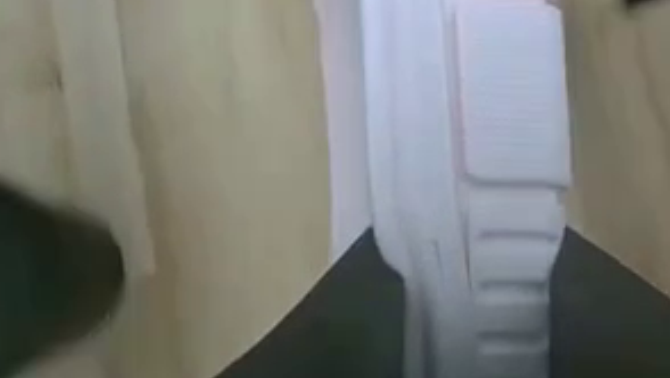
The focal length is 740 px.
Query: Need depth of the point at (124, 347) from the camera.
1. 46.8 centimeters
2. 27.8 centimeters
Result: 1.
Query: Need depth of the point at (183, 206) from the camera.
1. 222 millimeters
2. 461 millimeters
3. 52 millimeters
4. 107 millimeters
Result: 2.
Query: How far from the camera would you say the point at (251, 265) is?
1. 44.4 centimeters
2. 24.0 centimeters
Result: 1.
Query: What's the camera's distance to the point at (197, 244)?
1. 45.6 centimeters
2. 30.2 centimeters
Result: 1.
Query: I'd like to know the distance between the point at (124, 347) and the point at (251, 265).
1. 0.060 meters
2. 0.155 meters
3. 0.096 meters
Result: 3.
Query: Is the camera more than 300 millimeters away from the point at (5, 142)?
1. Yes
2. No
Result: 1.
